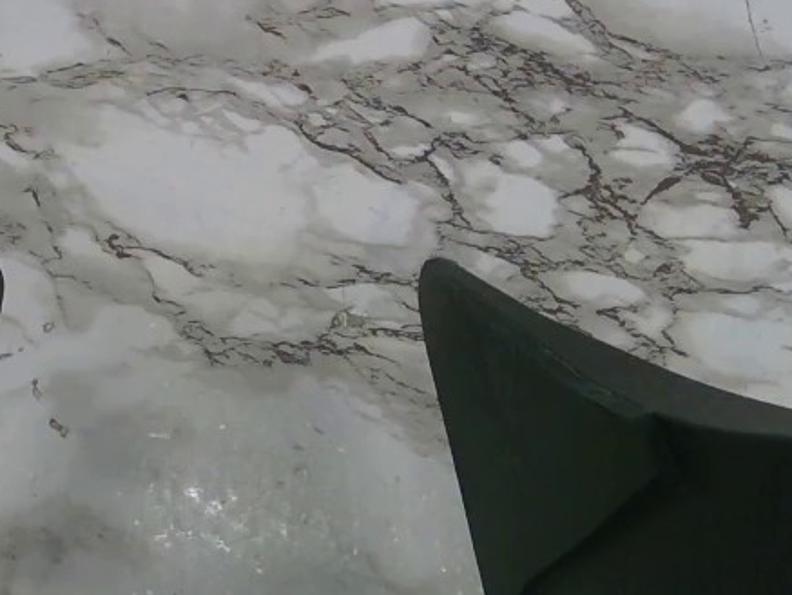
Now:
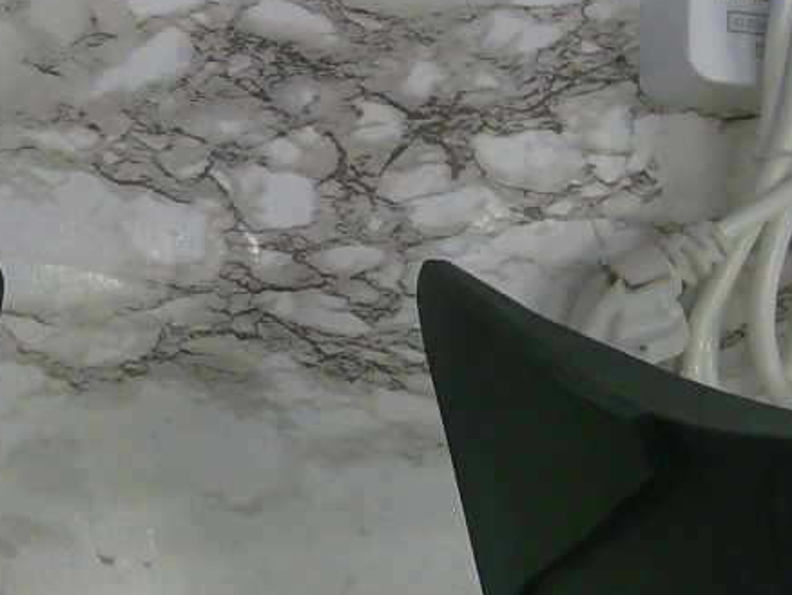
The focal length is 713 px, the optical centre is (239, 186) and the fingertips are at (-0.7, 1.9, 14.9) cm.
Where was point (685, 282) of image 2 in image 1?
out of view
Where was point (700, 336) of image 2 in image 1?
out of view
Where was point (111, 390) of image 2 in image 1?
[254, 373]
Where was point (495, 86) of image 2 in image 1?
out of view
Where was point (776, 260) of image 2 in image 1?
out of view
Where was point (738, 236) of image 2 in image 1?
out of view
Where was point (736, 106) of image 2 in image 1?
out of view
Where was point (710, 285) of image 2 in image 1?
out of view
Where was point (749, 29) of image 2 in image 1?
out of view
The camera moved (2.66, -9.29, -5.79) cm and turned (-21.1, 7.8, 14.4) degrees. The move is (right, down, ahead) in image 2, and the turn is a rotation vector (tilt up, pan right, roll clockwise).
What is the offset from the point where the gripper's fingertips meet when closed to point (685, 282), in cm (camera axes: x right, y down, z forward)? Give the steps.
Match in image 1: out of view, so can't triangulate
Depth by eye ≈ 23.8 cm
Right of the camera ≈ 15.1 cm
Down from the camera ≈ 3.2 cm
From the fingertips = (right, down, depth) − fingertips = (15.1, 3.2, 23.8) − (-0.7, 1.9, 14.9) = (15.8, 1.3, 8.9) cm
Between the fingers? no
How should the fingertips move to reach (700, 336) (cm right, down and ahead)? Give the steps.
Match in image 1: out of view, so can't triangulate
Depth by eye ≈ 23.6 cm
Right of the camera ≈ 15.5 cm
Down from the camera ≈ 5.0 cm
From the fingertips = (right, down, depth) − fingertips = (15.5, 5.0, 23.6) − (-0.7, 1.9, 14.9) = (16.2, 3.1, 8.7) cm
Between the fingers? no
